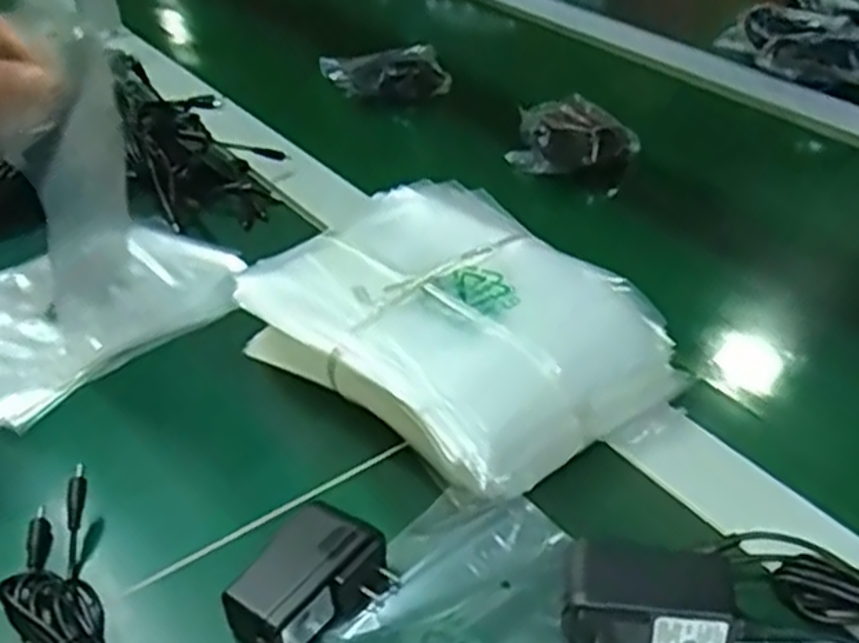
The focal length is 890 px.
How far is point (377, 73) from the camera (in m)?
0.888
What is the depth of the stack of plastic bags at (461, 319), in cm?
52.9
